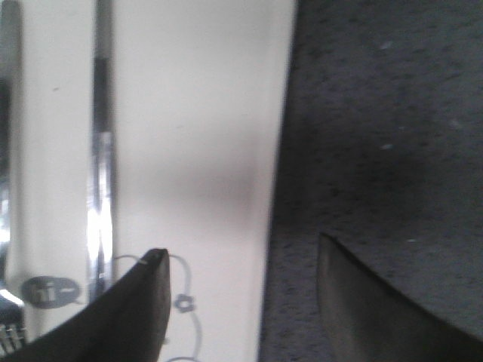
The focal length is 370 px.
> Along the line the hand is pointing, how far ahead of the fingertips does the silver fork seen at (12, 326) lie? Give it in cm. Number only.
5.2
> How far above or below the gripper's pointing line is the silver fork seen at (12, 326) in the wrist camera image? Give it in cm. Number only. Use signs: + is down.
6.9
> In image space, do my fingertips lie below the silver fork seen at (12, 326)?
no
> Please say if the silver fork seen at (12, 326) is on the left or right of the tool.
left
